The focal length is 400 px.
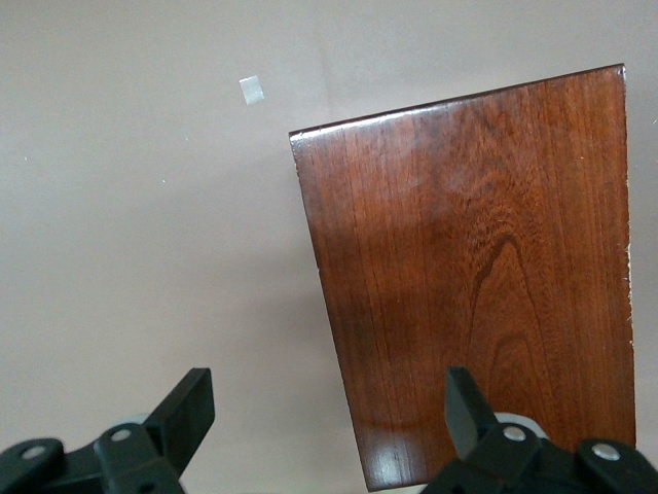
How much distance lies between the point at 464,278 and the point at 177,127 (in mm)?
397

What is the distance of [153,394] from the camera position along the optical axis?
0.590 metres

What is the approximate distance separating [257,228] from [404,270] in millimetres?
263

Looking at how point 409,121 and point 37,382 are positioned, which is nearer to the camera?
point 409,121

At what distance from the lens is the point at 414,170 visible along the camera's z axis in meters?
0.312

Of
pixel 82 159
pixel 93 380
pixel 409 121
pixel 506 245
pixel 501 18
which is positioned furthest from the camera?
pixel 93 380

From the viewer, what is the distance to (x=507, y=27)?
0.475 meters

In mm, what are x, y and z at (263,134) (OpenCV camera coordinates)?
(-87, -149, 507)

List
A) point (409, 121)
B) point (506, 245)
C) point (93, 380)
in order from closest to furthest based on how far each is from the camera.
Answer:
point (409, 121), point (506, 245), point (93, 380)

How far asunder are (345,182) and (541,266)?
0.577ft

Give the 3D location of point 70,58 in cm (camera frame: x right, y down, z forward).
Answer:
(-32.4, -23.9, 48.9)

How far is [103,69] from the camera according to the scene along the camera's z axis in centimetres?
49.1

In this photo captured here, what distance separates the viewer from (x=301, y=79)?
491mm

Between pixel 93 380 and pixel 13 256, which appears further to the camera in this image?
pixel 93 380

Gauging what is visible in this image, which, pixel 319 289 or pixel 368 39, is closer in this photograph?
pixel 368 39

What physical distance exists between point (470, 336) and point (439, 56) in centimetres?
34.2

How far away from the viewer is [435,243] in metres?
0.324

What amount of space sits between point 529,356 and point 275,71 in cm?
42.2

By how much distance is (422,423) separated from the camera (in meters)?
0.363

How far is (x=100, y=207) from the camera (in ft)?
1.737

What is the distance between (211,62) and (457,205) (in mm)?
360

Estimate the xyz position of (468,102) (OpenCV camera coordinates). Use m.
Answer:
(0.103, -0.113, 0.301)

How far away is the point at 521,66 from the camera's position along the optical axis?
1.591 ft
